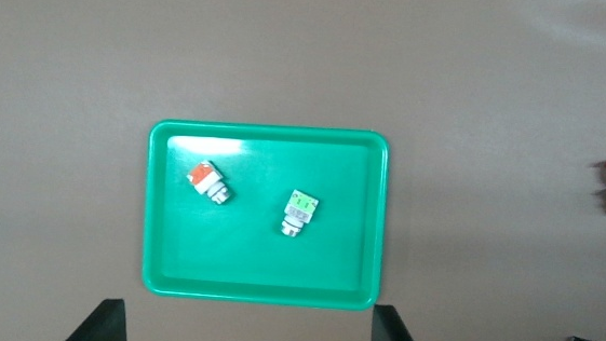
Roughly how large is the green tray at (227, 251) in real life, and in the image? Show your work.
True size ≈ 33.5 cm
Edge pixels: (146, 208), (383, 221)
Size in the image = √((383 − 146)² + (221 − 208)²) = 237 px
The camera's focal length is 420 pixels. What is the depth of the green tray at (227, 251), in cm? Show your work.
Depth = focal length × true size / size in the image = 420 × 33.5 / 237 = 59.4 cm
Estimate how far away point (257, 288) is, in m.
0.61
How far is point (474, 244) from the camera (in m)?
0.60
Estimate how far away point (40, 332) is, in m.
0.63
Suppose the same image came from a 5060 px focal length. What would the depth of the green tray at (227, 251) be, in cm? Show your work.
Depth = focal length × true size / size in the image = 5060 × 33.5 / 237 = 715.2 cm
